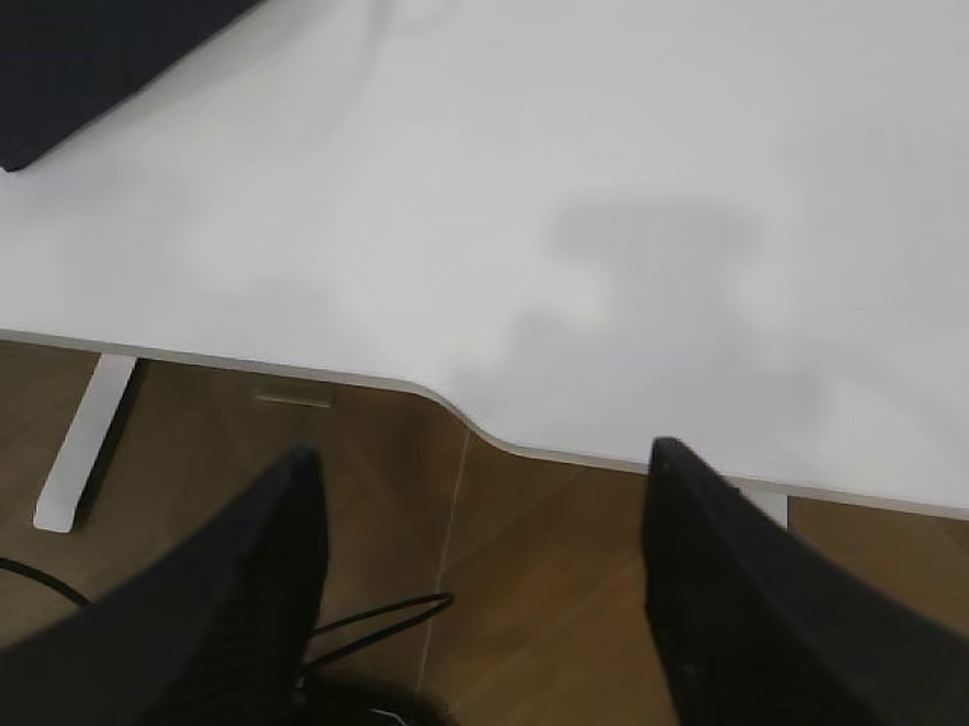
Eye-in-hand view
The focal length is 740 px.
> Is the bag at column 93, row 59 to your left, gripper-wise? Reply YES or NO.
YES.
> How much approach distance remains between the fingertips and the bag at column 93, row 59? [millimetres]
364 mm more.
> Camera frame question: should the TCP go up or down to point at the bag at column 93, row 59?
Up from the camera's view.
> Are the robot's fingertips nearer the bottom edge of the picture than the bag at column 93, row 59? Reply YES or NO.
YES.
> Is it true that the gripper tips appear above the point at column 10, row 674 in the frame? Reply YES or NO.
YES.
